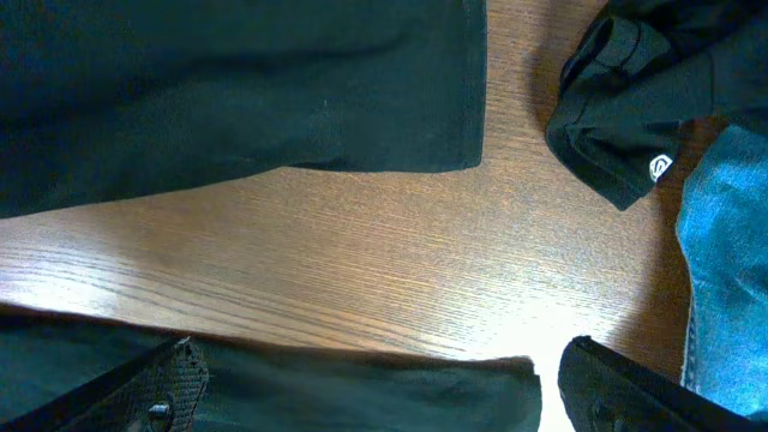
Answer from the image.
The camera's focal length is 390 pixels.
Prompt: What horizontal direction in the frame should the black garment near [172, 95] be shifted so that it lines up with the gripper?
(A) left (B) right
Response: (B)

Prompt: Is the end effector positioned to the right of the dark fabric near [281, 389]?
(A) No (B) Yes
Response: (B)

Prompt: Which way — right or left — should the gripper move to line up with the small white logo near [663, 161]?
(A) right (B) left
Response: (A)

Prompt: Should the gripper move up or down in the image if it needs to get away from the black garment near [172, 95]?
(A) down (B) up
Response: (A)

Prompt: When the dark fabric near [281, 389] is moved to the jeans near [724, 215], does it go right or left in the photo?
(A) left (B) right
Response: (B)

Prompt: Should the gripper go up or down in the frame to retreat from the dark fabric near [281, 389]?
(A) down (B) up
Response: (B)

Prompt: With respect to the image's vertical axis, is the black garment near [172, 95] displaced down or up from the small white logo near [663, 161]?
(A) up (B) down
Response: (A)

